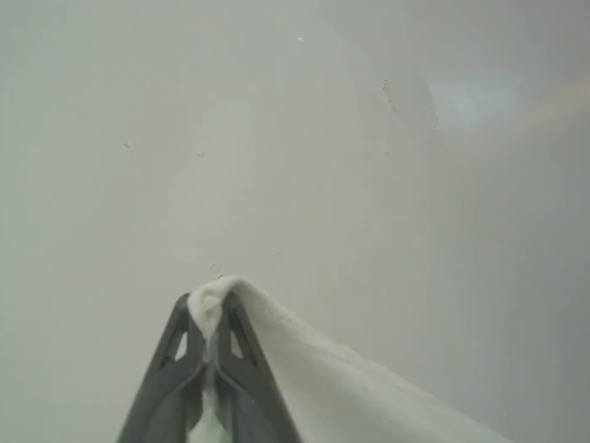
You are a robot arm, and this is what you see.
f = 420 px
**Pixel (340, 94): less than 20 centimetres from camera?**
No.

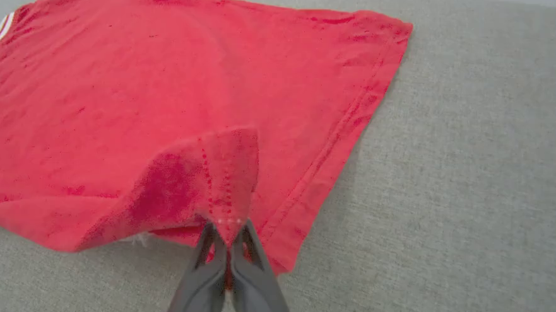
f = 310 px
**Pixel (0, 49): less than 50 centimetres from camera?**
Yes.

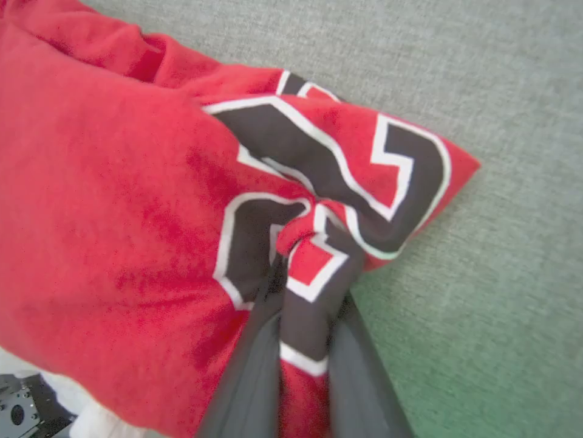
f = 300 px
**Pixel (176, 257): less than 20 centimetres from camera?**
Yes.

